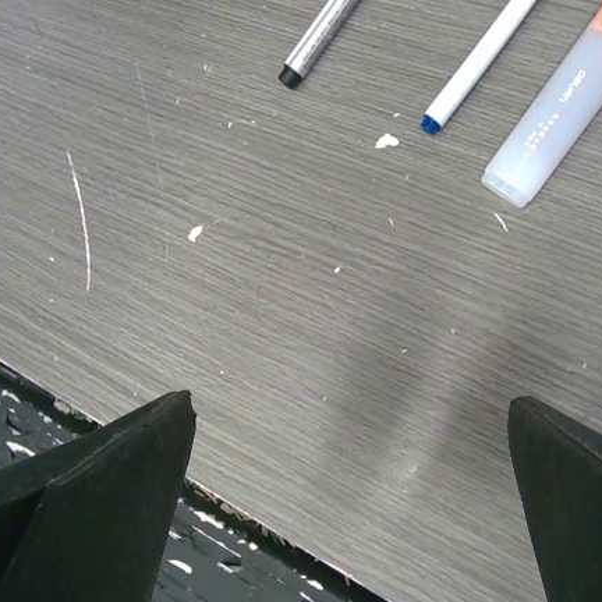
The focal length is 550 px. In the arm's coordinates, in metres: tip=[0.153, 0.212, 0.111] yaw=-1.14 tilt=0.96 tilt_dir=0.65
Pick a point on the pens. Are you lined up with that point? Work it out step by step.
Pens: at (584, 95)
Spot straight below the gripper: (417, 393)
Gap right in the picture ≈ 0.071 m
Gap up in the picture ≈ 0.119 m
Picture right, in the arm's axes = (cos(yaw), sin(yaw)) = (cos(-1.14), sin(-1.14)) = (0.418, -0.909)
Picture up, in the arm's axes = (-sin(yaw), cos(yaw)) = (0.909, 0.418)
Move = gap right * picture right + gap up * picture up = 0.071 * (0.418, -0.909) + 0.119 * (0.909, 0.418) = (0.138, -0.015) m
Goal = tip + move = (0.153, 0.212) + (0.138, -0.015) = (0.291, 0.197) m
Distance to move = sqrt(0.138^2 + (-0.015)^2) = 0.139 m
Lined up (within 0.02 m)? 0.139 >= 0.02, so no
